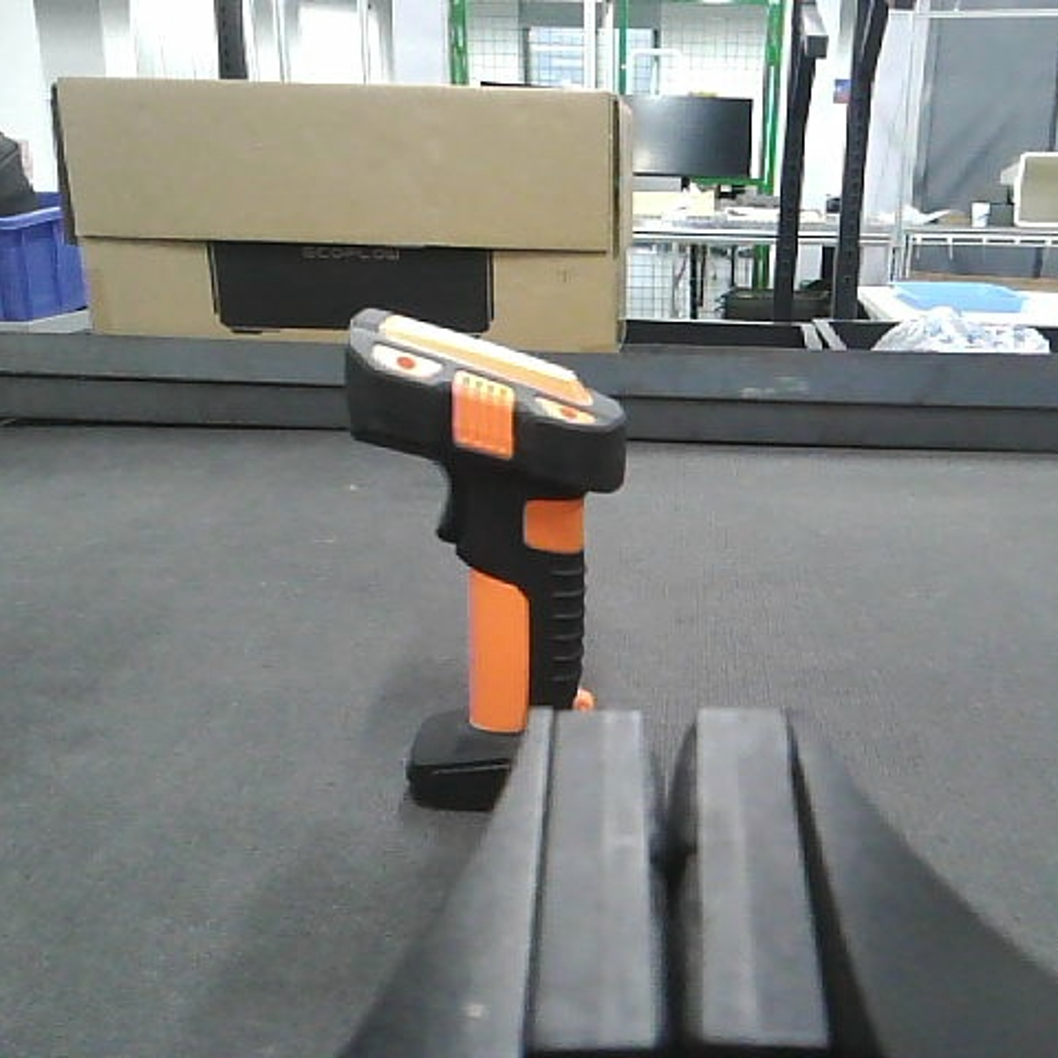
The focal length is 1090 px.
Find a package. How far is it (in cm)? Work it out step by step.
Position in the image: (243, 208)
Endpoints: (69, 202), (629, 223)
Size in the image = √((629 − 69)² + (223 − 202)²) = 560 px
Real size ≈ 50.1 cm
Distance = focal length × real size ÷ size in the image = 1090 × 50.1 ÷ 560 = 97.5 cm
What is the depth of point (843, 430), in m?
0.977
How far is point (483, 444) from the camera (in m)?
0.385
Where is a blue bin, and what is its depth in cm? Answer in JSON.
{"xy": [23, 274], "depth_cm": 179.3}
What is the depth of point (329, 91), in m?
0.952
